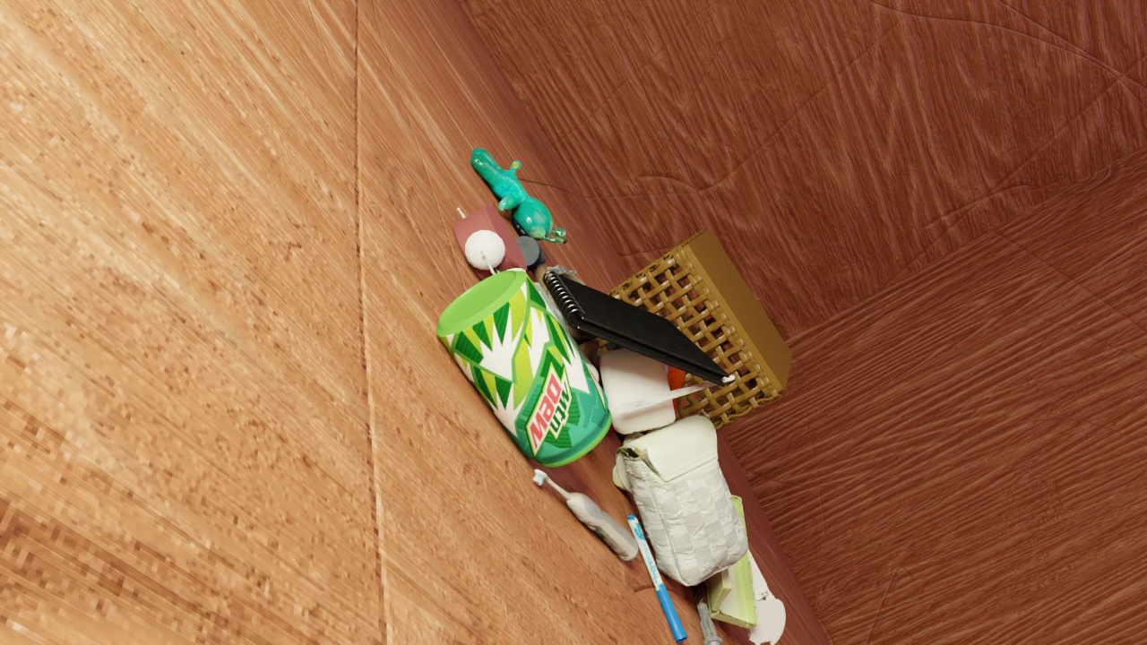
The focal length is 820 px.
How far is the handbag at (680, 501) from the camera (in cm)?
92.3
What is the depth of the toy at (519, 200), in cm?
123.1
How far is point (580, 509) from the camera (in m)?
0.70
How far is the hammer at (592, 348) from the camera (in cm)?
129.4
